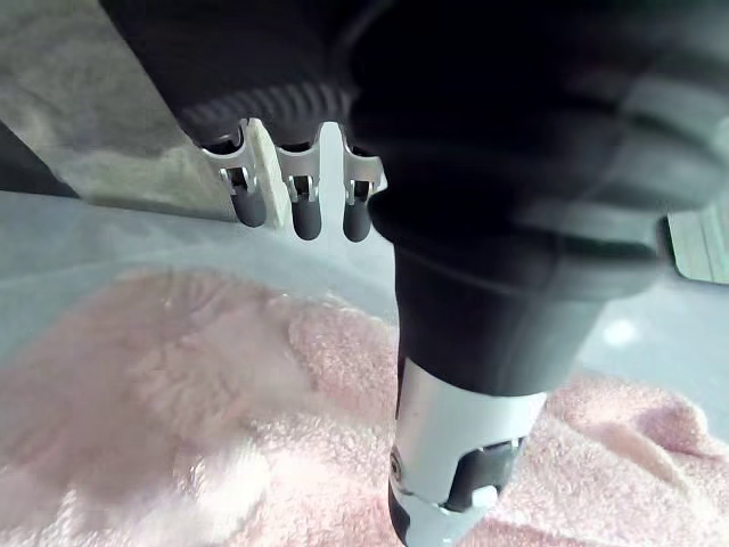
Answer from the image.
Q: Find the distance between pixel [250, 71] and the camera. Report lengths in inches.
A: Around 2.8 in.
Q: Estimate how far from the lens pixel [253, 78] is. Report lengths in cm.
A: 7.2 cm, roughly.
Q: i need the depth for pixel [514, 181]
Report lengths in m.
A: Its depth is about 0.048 m.
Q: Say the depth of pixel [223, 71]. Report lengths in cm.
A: 7.1 cm or so.
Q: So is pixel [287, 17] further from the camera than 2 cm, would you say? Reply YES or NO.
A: YES.
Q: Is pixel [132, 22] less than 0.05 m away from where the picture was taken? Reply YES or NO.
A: NO.
